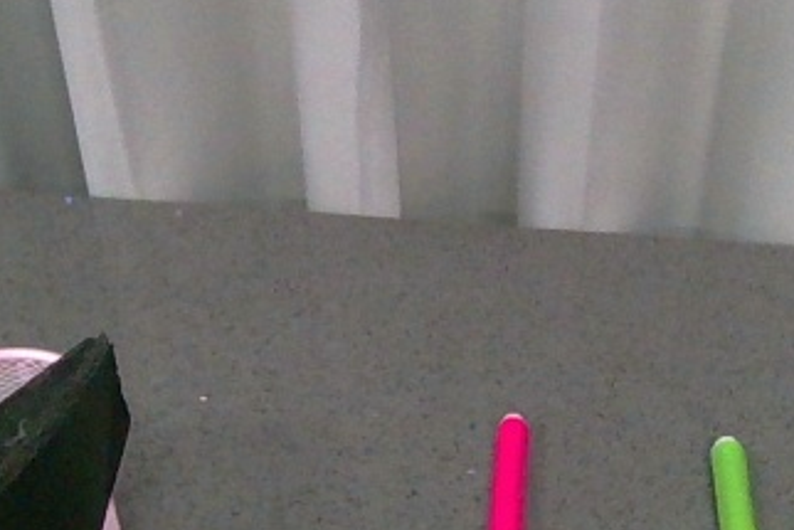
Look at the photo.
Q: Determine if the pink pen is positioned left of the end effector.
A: no
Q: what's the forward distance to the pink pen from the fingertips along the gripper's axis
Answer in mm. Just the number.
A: 226
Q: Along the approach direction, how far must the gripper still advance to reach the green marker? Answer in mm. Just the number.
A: 224
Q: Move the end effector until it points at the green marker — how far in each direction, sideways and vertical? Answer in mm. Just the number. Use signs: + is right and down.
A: (+126, +277)
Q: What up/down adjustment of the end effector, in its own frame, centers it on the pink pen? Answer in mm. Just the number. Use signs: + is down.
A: +278
